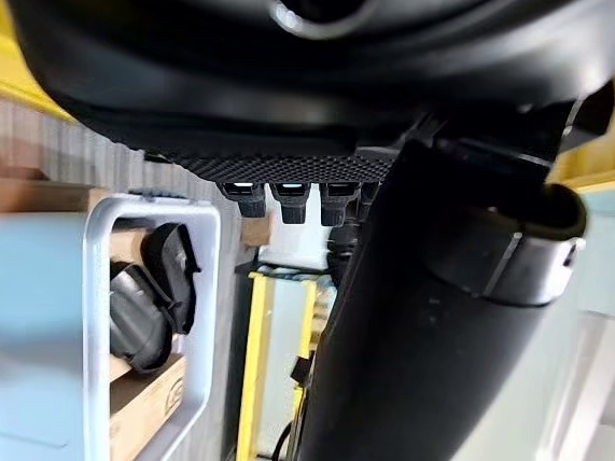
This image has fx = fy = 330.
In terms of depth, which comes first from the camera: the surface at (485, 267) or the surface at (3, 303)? The surface at (485, 267)
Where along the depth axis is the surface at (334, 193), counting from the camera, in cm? Approximately 13.1 centimeters
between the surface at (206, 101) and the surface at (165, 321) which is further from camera The surface at (165, 321)
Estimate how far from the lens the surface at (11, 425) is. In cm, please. Approximately 58.0 centimeters
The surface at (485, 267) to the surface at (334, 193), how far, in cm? Approximately 7.5 centimeters
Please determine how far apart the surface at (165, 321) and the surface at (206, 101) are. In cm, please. Approximately 79.8 centimeters
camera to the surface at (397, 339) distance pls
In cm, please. Approximately 7.7 centimeters
